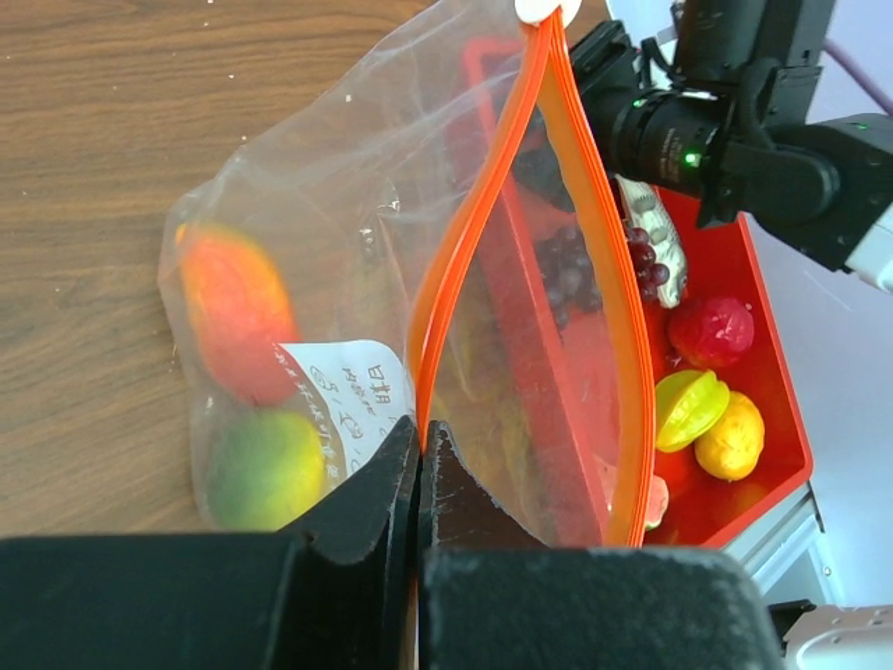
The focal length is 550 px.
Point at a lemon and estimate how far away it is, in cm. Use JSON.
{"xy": [730, 447], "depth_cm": 51.6}
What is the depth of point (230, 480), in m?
0.328
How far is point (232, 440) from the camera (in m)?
0.331
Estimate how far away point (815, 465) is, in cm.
63.3
